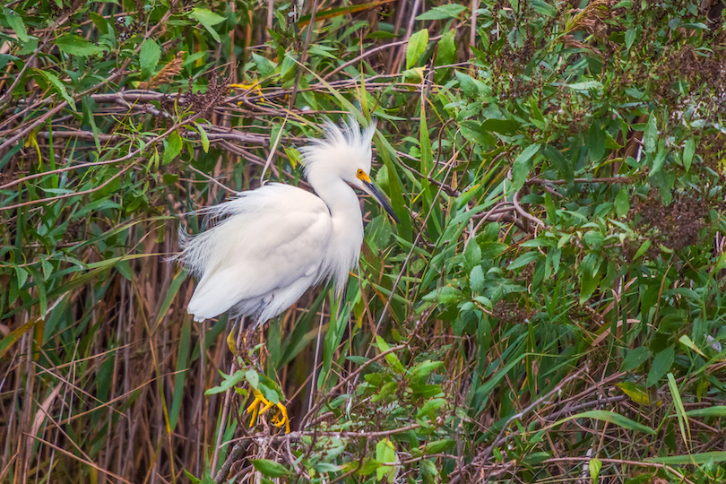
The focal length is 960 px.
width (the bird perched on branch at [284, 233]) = 18.6 cm
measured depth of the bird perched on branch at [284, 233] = 129.1 cm
